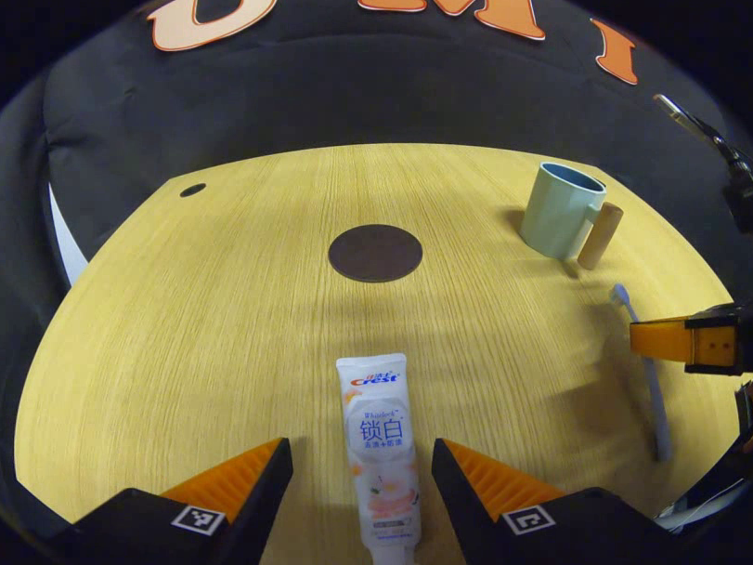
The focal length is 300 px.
Let's figure out how wide the dark round coaster at pixel (376, 253) is. 3.8 in
Distance from camera: which is greater, the white toothpaste tube at pixel (381, 448) or the dark round coaster at pixel (376, 253)? the dark round coaster
Let me check the distance from the white toothpaste tube at pixel (381, 448) to the cup at pixel (570, 217). 11.7 in
